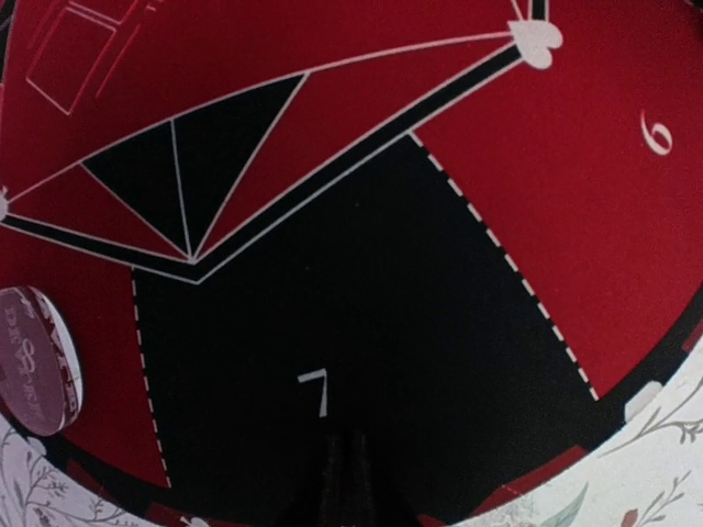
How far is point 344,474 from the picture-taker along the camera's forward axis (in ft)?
0.293

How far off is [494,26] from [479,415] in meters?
0.102

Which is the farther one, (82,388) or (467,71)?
(82,388)

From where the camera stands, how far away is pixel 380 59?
86mm

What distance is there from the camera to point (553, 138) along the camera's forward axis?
3.18 inches

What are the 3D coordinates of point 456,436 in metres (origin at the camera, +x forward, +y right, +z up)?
(0.089, 0.029, -0.047)

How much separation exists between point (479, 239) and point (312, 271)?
4.1 centimetres

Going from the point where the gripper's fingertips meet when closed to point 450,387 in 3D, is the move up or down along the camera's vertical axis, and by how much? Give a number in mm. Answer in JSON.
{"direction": "up", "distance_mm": 19}

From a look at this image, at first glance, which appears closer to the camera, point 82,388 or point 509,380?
point 509,380

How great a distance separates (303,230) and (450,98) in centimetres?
4.9

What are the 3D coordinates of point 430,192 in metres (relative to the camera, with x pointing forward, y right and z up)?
(0.086, 0.020, 0.016)

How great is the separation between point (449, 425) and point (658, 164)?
3.62 inches

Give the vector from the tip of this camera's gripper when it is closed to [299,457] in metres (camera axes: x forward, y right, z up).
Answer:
(0.002, -0.014, -0.005)

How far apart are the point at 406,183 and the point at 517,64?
4.4 cm

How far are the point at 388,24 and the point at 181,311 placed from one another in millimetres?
96

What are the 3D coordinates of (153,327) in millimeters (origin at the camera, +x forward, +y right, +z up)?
(100, -58, -21)

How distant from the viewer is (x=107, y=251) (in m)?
0.101

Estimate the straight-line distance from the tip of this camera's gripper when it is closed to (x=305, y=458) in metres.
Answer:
0.013

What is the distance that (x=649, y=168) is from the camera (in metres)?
0.077

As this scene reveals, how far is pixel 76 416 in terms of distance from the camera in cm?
10.9

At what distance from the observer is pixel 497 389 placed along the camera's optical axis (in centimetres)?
8.7

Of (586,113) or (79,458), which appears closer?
(586,113)

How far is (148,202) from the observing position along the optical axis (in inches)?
3.84

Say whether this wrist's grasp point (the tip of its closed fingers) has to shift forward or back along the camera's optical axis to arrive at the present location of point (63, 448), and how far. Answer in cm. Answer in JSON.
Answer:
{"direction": "forward", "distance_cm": 2.0}

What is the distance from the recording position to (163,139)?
96mm
